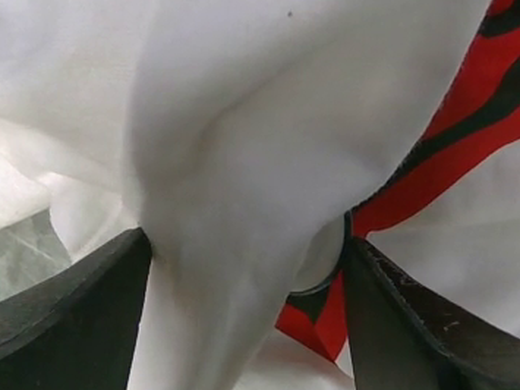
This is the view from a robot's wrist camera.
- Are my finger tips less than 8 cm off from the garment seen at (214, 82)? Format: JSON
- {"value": true}
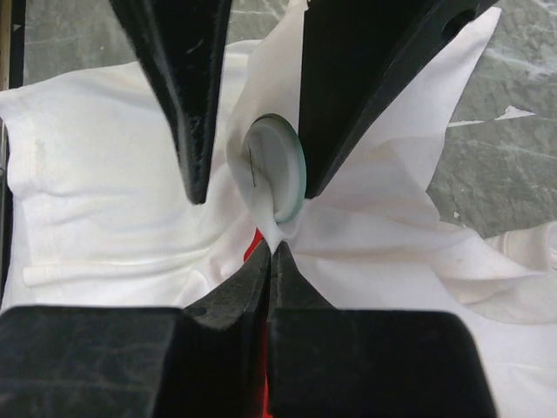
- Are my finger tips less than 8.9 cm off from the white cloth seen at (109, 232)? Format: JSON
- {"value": false}
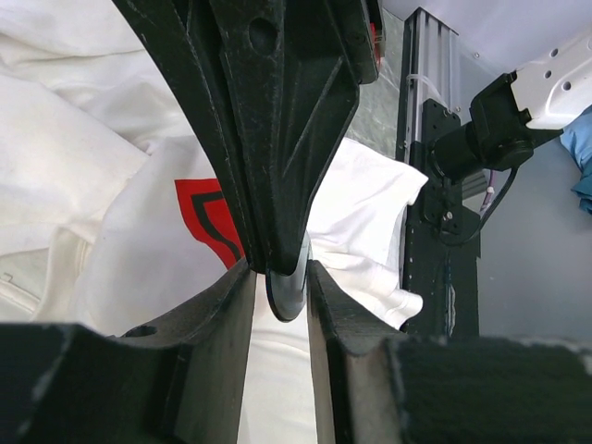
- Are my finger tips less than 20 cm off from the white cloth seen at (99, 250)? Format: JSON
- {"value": true}
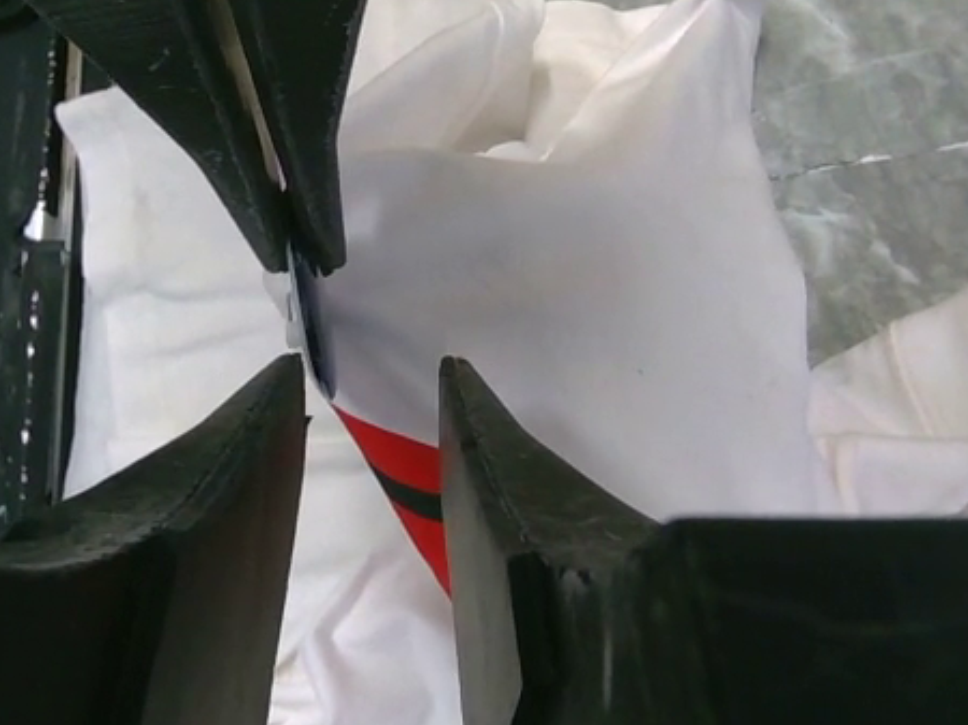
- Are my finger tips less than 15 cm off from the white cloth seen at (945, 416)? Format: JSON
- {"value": false}
